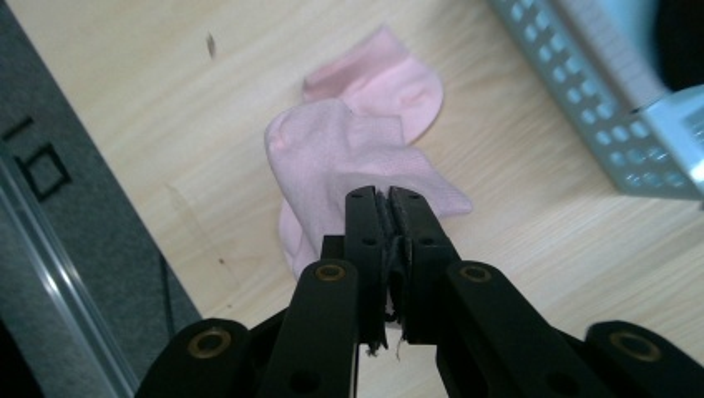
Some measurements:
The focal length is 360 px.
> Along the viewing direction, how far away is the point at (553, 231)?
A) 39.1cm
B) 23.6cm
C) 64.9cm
B)
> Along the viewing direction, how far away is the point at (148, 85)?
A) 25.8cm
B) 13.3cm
A)
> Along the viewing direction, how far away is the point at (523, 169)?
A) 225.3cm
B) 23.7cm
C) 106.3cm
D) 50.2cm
B)
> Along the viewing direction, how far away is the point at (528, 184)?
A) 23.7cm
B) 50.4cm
A)
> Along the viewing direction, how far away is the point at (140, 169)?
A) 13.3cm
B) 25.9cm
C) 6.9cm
B)
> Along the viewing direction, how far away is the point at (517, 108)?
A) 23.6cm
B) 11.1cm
A)
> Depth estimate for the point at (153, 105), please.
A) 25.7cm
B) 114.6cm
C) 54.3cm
A)
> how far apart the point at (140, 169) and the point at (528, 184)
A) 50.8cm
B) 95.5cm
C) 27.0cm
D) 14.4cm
C)
